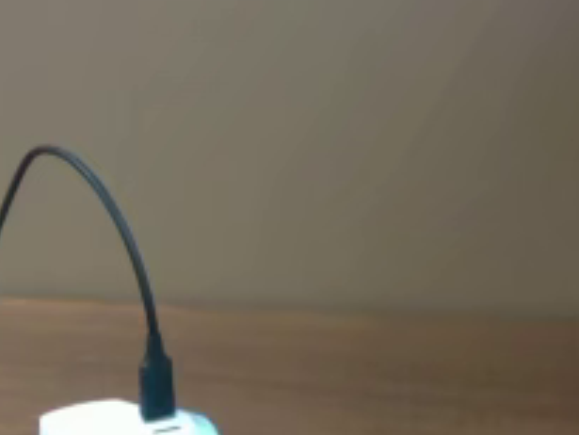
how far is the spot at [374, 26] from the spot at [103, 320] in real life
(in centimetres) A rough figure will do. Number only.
25
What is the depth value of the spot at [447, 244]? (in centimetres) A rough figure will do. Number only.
64
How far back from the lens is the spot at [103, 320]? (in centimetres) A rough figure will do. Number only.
59
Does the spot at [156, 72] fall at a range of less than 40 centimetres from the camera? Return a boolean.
false
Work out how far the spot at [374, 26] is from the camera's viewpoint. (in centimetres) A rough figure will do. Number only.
59
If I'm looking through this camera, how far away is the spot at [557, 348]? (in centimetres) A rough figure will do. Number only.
62
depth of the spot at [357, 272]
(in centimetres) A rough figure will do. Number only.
64
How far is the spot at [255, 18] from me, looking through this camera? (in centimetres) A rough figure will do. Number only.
58
